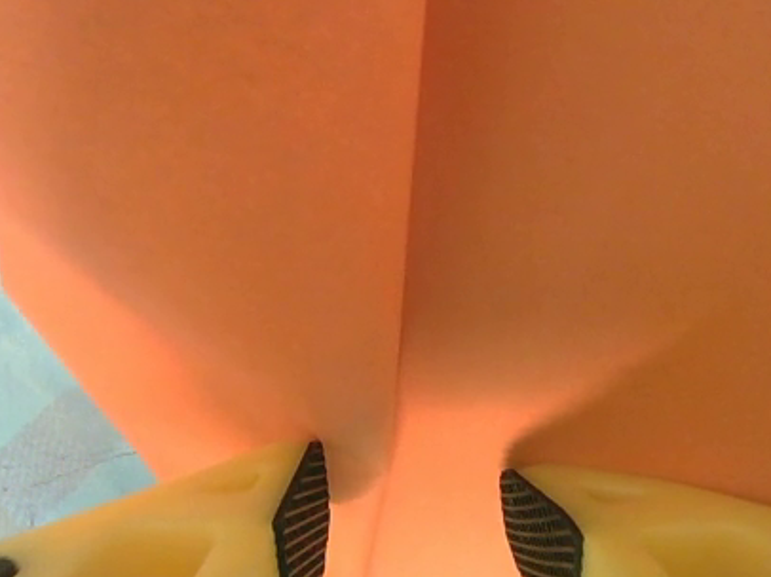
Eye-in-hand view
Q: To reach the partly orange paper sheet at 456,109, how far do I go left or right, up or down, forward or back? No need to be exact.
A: right by 0cm, up by 5cm, back by 0cm
